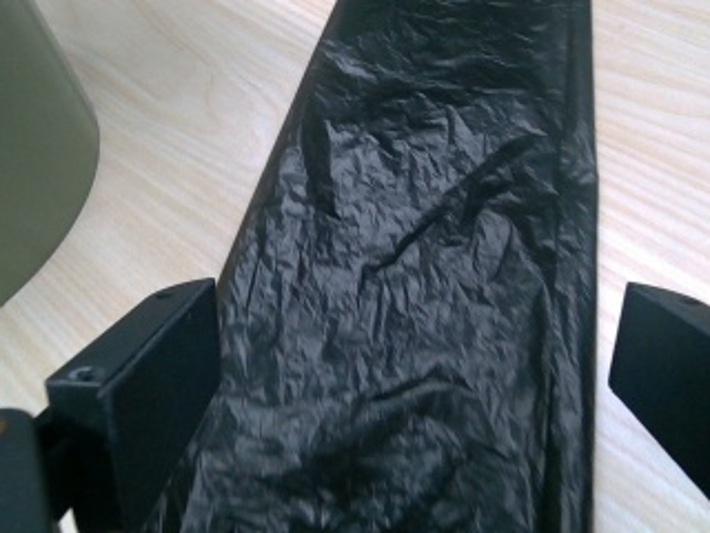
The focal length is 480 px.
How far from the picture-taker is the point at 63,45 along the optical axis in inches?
8.82

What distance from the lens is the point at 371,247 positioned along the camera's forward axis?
16.1 cm

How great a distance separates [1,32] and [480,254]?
0.152 meters

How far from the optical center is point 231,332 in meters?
0.149

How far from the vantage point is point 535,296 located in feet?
0.492

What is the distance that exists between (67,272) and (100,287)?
1.5 cm

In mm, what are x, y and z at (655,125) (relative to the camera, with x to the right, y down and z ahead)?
(118, -55, 184)

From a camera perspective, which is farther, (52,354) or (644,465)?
(52,354)

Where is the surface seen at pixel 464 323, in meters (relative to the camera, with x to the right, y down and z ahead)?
(0.034, 0.017, 0.146)

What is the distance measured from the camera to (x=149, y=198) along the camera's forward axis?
0.591 feet

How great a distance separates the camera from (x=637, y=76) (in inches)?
7.75

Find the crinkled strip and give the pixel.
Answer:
(429, 267)

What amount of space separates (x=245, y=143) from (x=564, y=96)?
0.129 meters

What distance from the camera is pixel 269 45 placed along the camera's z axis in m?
0.217

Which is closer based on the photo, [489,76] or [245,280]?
[245,280]

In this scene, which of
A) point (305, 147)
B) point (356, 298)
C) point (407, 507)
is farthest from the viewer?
point (305, 147)

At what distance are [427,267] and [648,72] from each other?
13.6 cm

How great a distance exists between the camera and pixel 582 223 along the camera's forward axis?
16.4 cm
